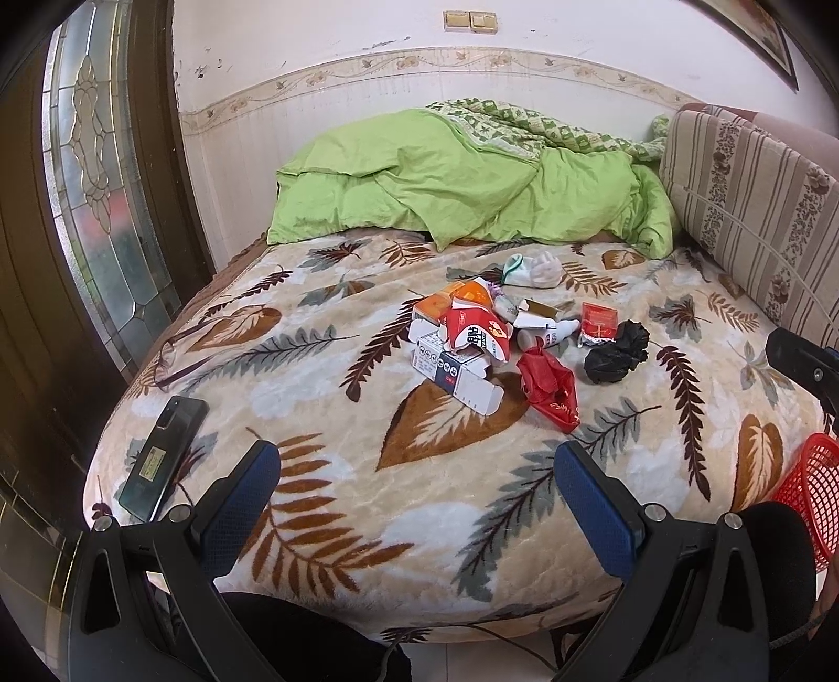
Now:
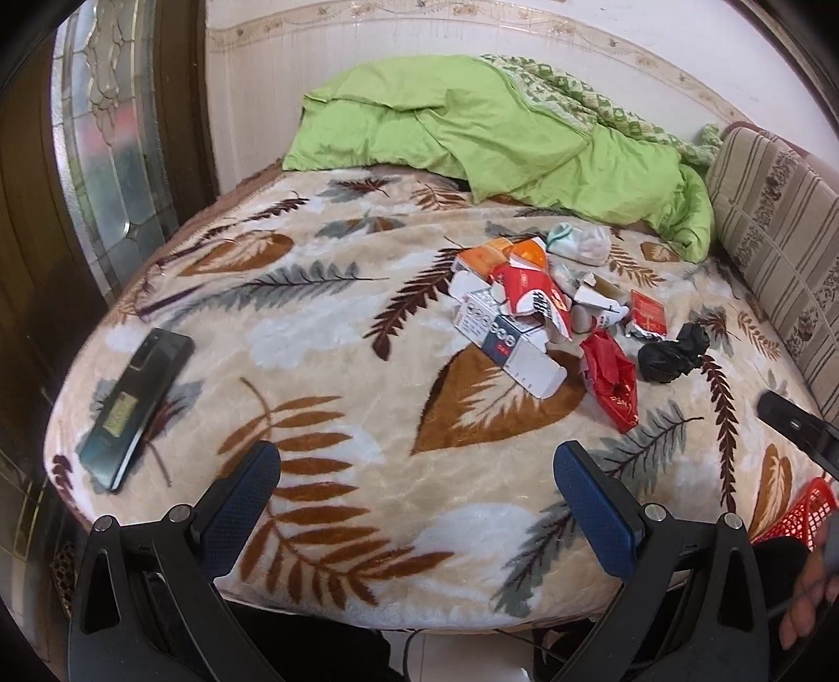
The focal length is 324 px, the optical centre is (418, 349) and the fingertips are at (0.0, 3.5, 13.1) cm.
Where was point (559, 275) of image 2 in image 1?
[500, 306]
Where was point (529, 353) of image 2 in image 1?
[468, 379]
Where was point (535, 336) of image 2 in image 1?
[473, 364]
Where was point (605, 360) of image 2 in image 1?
[539, 373]
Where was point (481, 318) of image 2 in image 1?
[430, 357]
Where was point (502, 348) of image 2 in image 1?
[449, 378]
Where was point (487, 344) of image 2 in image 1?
[438, 378]
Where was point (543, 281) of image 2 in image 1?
[481, 316]
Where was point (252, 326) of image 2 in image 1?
[252, 387]
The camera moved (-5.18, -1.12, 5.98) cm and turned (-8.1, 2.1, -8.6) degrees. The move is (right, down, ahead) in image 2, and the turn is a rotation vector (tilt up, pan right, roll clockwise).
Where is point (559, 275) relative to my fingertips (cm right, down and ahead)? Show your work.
Same point in image 1: (500, 306)
Lens distortion: too large to triangulate
Depth ≈ 29.9 cm
Right of the camera ≈ 14.3 cm
Down from the camera ≈ -7.5 cm
From the fingertips = (right, down, depth) - fingertips = (14.3, -7.5, 29.9) - (0.0, 3.5, 13.1) = (14.3, -11.0, 16.8) cm
Between the fingers? no
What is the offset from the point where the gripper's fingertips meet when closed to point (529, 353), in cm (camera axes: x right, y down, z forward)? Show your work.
Same point in image 1: (468, 379)
Lens distortion: small
With the camera's turn undone = (468, 379) rotated by (8.1, -2.1, 8.6) degrees = (454, 339)
Disparity in x = 454 - 529 = -75 px
Pixels from centre = 454 - 418 = 36 px
Depth = (focal length * move right - pixels from centre * move ahead) / disparity = (324 * (-5.18) - 36 * 5.98) / (-75) = (-1678.32 - 215.28) / (-75) = -1893.6 / (-75) = 25.2 cm
Right of the camera ≈ 9.1 cm
Down from the camera ≈ 0.3 cm
From the fingertips = (right, down, depth) - fingertips = (9.1, 0.3, 25.2) - (0.0, 3.5, 13.1) = (9.1, -3.2, 12.1) cm
Between the fingers? no
